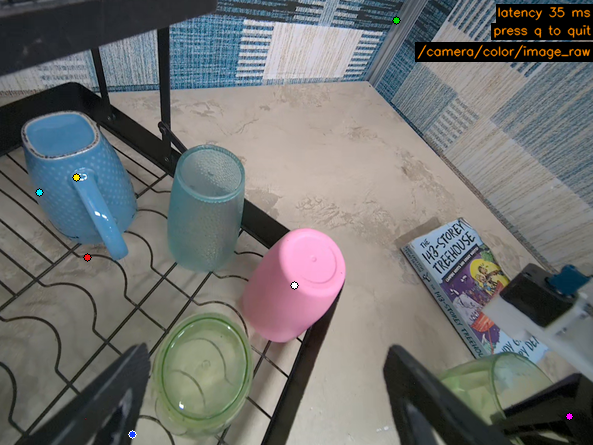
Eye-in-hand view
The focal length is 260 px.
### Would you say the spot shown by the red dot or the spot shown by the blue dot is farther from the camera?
the spot shown by the red dot

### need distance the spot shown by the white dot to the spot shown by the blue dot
approximately 131 mm

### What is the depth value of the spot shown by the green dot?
approximately 640 mm

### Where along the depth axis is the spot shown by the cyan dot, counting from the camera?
approximately 194 mm

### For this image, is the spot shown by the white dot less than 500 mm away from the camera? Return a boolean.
true

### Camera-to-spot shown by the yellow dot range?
approximately 184 mm

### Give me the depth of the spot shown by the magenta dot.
approximately 205 mm

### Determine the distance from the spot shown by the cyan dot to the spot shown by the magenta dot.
approximately 430 mm

